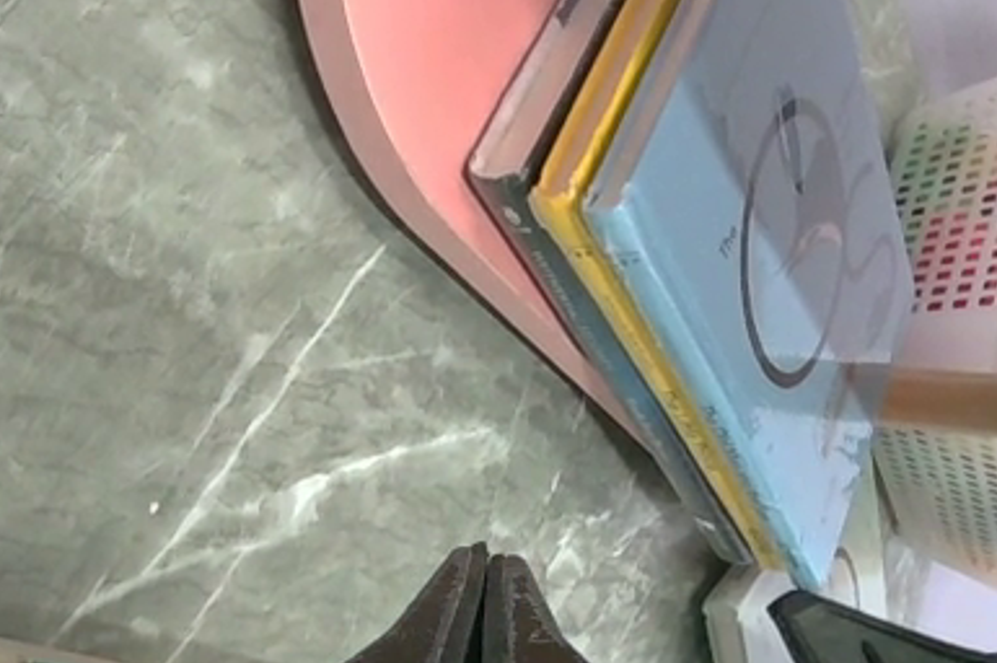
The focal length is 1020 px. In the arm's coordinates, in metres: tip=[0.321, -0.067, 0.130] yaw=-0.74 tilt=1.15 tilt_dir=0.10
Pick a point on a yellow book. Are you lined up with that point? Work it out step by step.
Yellow book: pixel (648, 6)
Going straight down, the gripper lands at: (46, 487)
Gap right in the image ≈ 0.134 m
Gap up in the image ≈ 0.120 m
Image right, in the arm's axes = (cos(yaw), sin(yaw)) = (cos(-0.74), sin(-0.74)) = (0.738, -0.674)
Image up, in the arm's axes = (-sin(yaw), cos(yaw)) = (0.674, 0.738)
Move = gap right · image right + gap up · image up = 0.134 · (0.738, -0.674) + 0.120 · (0.674, 0.738) = (0.180, -0.002) m
New position = tip + move = (0.321, -0.067) + (0.180, -0.002) = (0.501, -0.069) m
Distance to move = √(0.180² + (-0.002)²) = 0.180 m
Lined up (within 0.02 m)? 0.180 ≥ 0.02, so no
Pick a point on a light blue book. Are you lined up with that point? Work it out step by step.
Light blue book: pixel (741, 211)
Going straight down, the gripper lands at: (46, 487)
Gap right in the image ≈ 0.161 m
Gap up in the image ≈ 0.067 m
Image right, in the arm's axes = (cos(yaw), sin(yaw)) = (cos(-0.74), sin(-0.74)) = (0.738, -0.674)
Image up, in the arm's axes = (-sin(yaw), cos(yaw)) = (0.674, 0.738)
Move = gap right · image right + gap up · image up = 0.161 · (0.738, -0.674) + 0.067 · (0.674, 0.738) = (0.164, -0.059) m
New position = tip + move = (0.321, -0.067) + (0.164, -0.059) = (0.485, -0.126) m
Distance to move = √(0.164² + (-0.059)²) = 0.174 m
Lined up (within 0.02 m)? 0.174 ≥ 0.02, so no
